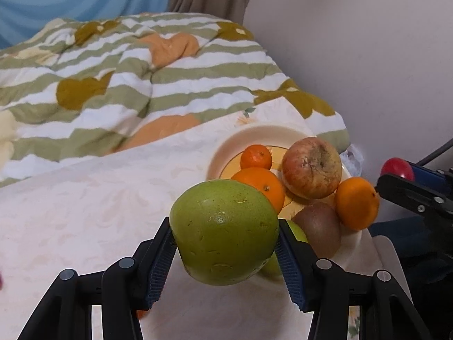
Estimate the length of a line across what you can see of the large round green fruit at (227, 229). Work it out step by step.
Real span ≈ 4.7 cm
Edge pixels: (177, 247), (275, 213)
Apparent span = sqrt((275 - 177)^2 + (247 - 213)^2) = 104 px
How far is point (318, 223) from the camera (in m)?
0.19
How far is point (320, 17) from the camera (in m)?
0.64
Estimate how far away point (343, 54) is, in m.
0.63
